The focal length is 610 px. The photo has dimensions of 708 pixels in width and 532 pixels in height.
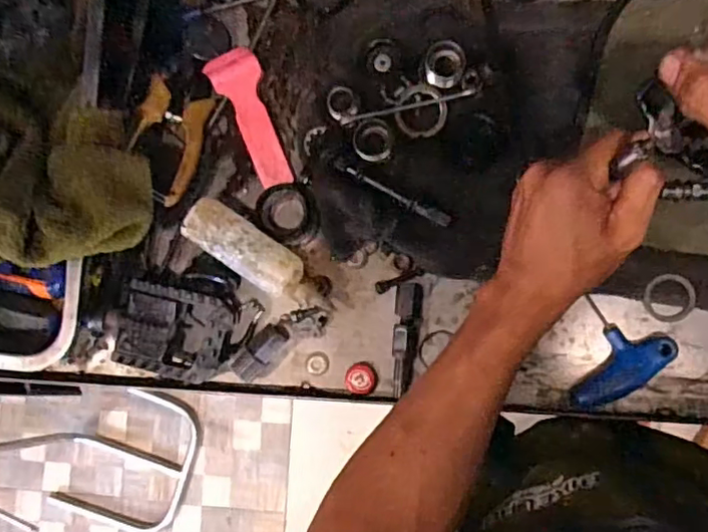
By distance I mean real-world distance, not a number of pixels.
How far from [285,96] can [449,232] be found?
0.190m

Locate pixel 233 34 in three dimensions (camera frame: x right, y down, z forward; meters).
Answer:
(-0.106, -0.206, 0.560)

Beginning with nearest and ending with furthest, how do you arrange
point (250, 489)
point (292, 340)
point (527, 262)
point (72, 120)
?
point (527, 262) → point (72, 120) → point (292, 340) → point (250, 489)

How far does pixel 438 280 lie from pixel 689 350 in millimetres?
209

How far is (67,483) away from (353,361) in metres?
1.299

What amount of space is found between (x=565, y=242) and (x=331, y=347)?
23.9cm

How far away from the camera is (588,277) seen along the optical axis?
0.364 metres

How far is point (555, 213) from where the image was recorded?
0.360 meters

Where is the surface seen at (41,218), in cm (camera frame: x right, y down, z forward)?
(-21.8, -3.3, 44.7)

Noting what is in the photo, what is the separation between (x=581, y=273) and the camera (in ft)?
1.186

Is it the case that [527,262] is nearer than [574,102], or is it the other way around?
[527,262]

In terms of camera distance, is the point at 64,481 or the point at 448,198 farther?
the point at 64,481

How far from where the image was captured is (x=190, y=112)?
53.1 centimetres

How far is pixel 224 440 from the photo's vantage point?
144.9cm

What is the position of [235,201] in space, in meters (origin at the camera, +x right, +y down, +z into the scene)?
(-0.104, -0.057, 0.552)

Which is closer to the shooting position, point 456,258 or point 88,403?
point 456,258

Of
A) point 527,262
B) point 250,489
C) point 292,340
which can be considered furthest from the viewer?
point 250,489

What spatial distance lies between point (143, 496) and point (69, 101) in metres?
1.241

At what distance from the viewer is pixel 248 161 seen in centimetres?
55.7

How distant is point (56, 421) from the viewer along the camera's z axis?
1.579m

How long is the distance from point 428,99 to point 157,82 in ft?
0.753

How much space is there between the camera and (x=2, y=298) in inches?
18.86

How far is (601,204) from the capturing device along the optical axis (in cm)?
34.9
